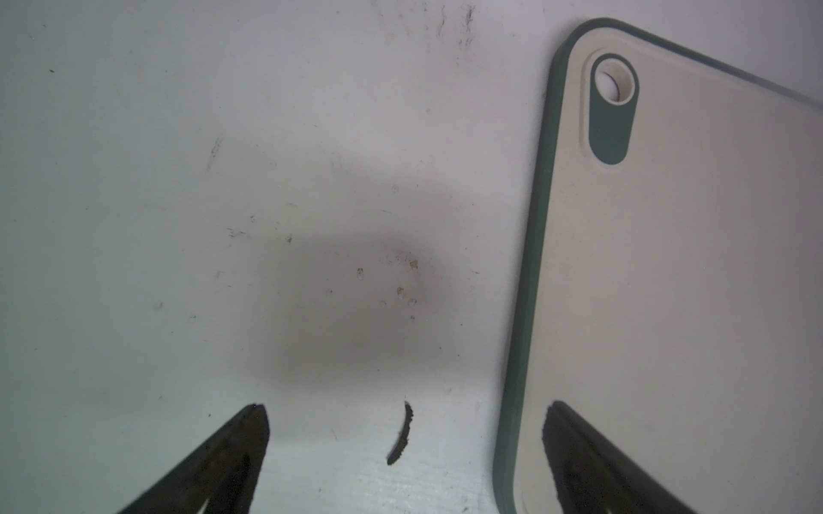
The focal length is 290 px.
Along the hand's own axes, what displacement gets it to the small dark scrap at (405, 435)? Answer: 0.1 cm to the left, 4.5 cm down, 2.2 cm forward
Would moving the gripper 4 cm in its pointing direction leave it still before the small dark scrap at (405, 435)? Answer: nope
